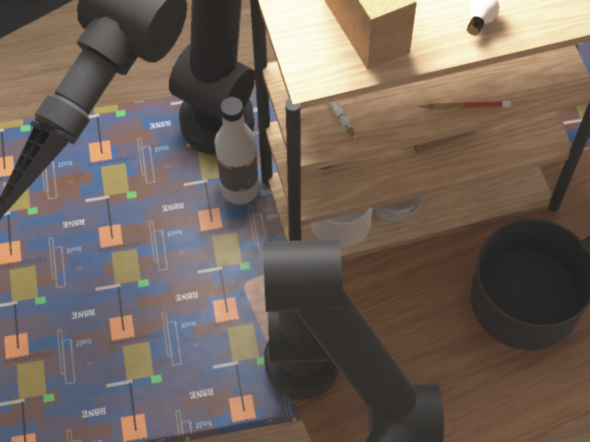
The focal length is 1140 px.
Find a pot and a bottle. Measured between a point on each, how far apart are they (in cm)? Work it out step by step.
Pot: at (531, 284), depth ≈ 170.1 cm
Bottle: at (236, 155), depth ≈ 164.7 cm
Gap across the image ≈ 47.8 cm
Depth gap = 170.1 - 164.7 = 5.4 cm
Total distance = sqrt(gap across the image^2 + depth gap^2) = sqrt(47.8^2 + 5.4^2) = 48.1 cm
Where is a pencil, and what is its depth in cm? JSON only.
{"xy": [466, 105], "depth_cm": 147.9}
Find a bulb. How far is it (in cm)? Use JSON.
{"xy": [481, 15], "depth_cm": 133.9}
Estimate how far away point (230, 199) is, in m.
1.766
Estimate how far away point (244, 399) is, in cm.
162.5
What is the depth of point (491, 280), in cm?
170.5
